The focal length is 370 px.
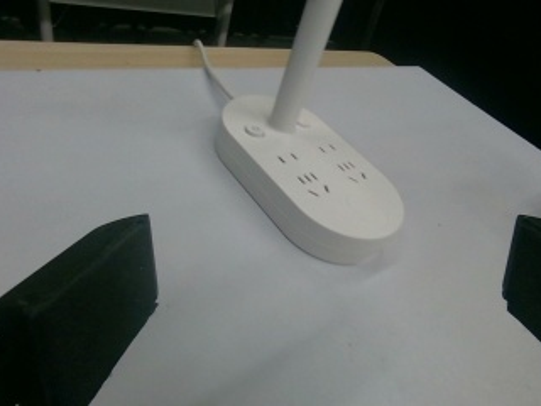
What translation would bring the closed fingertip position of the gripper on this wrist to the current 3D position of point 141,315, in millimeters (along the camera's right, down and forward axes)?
(-46, 17, -30)

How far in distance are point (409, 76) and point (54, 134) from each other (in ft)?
1.738

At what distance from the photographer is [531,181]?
0.444m

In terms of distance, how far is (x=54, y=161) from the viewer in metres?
0.258

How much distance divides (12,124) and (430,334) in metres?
0.325

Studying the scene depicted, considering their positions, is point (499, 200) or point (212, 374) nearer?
point (212, 374)

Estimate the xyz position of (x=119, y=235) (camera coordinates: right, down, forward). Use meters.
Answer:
(-0.030, 0.007, 0.076)

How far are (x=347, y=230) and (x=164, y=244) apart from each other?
116 mm

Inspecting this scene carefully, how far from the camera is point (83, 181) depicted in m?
0.252

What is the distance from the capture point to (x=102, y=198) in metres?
0.246

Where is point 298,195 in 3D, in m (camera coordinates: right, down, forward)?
(0.020, -0.005, 0.251)

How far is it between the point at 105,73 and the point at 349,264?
28.3 centimetres

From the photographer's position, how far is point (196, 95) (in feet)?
1.206

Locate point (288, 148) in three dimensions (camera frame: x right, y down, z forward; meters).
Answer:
(0.014, -0.043, 0.289)

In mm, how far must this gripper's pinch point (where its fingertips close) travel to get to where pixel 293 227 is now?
140

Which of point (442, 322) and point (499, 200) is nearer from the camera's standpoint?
point (442, 322)

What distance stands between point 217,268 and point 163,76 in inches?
9.22

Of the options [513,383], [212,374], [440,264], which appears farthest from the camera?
[440,264]

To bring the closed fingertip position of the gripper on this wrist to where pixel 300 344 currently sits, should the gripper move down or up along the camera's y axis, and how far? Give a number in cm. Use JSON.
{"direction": "down", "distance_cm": 7.2}

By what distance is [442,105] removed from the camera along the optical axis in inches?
21.51

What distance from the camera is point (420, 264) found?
0.280 meters

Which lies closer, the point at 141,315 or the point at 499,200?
the point at 141,315

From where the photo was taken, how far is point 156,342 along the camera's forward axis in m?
0.188

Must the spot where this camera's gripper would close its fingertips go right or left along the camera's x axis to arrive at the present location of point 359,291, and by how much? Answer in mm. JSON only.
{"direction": "right", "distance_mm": 43}

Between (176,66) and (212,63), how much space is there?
0.059 metres

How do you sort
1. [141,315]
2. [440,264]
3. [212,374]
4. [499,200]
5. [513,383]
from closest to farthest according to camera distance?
[141,315] → [212,374] → [513,383] → [440,264] → [499,200]

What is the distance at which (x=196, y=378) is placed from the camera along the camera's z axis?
0.594 feet
